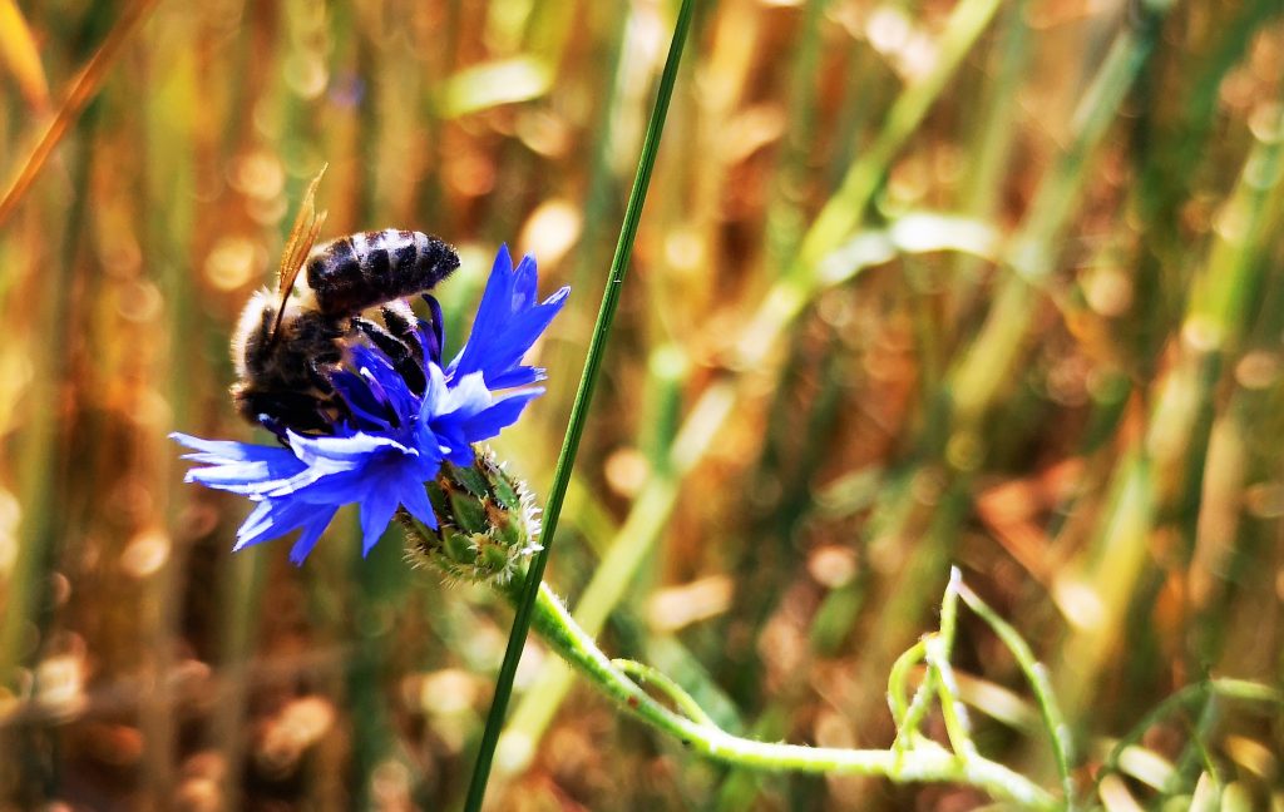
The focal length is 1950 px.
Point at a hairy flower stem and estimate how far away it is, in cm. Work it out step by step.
Position in the image: (766, 753)
Endpoints: (497, 588), (1060, 807)
Span in the image = √((1060 - 497)² + (807 - 588)²) = 604 px
Physical span ≈ 4.1 cm
Depth = focal length × physical span / span in the image = 1950 × 4.1 / 604 = 13.2 cm
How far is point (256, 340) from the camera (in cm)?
15.0
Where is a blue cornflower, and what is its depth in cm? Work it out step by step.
Position in the image: (390, 424)
Endpoints: (236, 535), (568, 292)
Span in the image = √((568 - 236)² + (535 - 292)²) = 411 px
Physical span ≈ 2.7 cm
Depth = focal length × physical span / span in the image = 1950 × 2.7 / 411 = 12.8 cm
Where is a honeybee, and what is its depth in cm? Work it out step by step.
Position in the image: (331, 320)
Endpoints: (242, 415), (414, 232)
Span in the image = √((414 - 242)² + (415 - 232)²) = 251 px
Physical span ≈ 1.9 cm
Depth = focal length × physical span / span in the image = 1950 × 1.9 / 251 = 14.8 cm
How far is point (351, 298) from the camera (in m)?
0.144
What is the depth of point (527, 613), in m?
0.130
